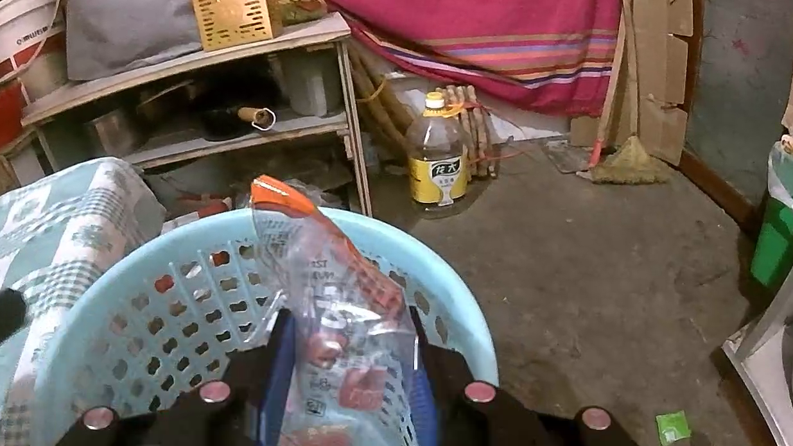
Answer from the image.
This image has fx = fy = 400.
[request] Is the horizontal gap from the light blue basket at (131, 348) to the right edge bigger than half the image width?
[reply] yes
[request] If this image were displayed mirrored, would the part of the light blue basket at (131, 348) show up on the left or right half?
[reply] right
